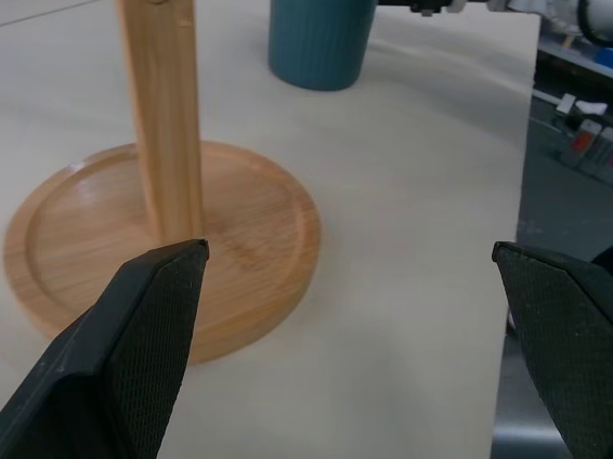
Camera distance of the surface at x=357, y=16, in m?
Maybe 0.288 m.
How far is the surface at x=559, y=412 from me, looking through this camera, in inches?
About 3.0 in.
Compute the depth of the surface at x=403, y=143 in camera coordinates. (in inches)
The surface at x=403, y=143 sits about 11.3 in away.
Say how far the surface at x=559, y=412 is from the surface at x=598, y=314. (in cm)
I get 2.3 cm.
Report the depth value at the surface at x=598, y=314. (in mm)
66 mm.
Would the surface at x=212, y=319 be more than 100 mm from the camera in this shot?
Yes.
